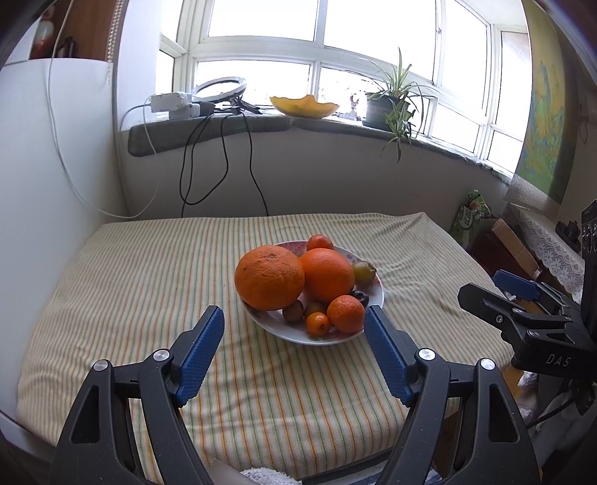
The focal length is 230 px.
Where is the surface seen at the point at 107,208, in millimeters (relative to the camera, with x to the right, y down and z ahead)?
(-460, -97, 420)

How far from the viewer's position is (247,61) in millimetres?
929

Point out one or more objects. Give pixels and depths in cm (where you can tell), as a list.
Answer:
- brownish-green fruit (363,272): 27.1 cm
- white panel (55,187)

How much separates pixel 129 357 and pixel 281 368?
171 millimetres

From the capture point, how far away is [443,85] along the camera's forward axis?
108.0 centimetres

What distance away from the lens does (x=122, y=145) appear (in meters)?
0.425

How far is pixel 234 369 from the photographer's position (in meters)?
0.200

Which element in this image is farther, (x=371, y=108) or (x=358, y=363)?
(x=371, y=108)

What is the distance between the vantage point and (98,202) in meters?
0.382

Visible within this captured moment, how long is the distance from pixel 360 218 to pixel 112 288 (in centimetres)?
49.2

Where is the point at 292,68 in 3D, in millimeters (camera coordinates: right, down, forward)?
(-11, -1003, 999)

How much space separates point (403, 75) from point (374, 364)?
2.491 ft

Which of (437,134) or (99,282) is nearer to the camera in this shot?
(99,282)

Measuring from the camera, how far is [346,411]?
17.1 cm

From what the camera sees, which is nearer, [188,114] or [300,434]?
[300,434]

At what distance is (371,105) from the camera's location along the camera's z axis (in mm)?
582

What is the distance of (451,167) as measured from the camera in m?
0.644

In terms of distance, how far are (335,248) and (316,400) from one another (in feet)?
0.706
